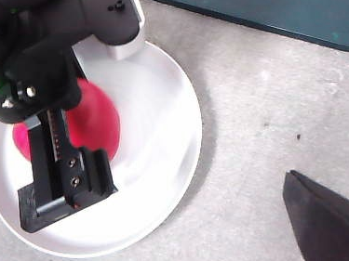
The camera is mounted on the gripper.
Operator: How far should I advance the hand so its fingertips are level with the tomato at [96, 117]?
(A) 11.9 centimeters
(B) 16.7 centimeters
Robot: (B)
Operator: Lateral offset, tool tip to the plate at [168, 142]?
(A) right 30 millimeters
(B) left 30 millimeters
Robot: (A)
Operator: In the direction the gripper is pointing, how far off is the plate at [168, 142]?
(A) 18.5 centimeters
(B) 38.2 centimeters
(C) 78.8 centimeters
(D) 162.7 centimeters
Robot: (A)
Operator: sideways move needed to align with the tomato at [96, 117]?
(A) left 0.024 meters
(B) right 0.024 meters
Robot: (A)
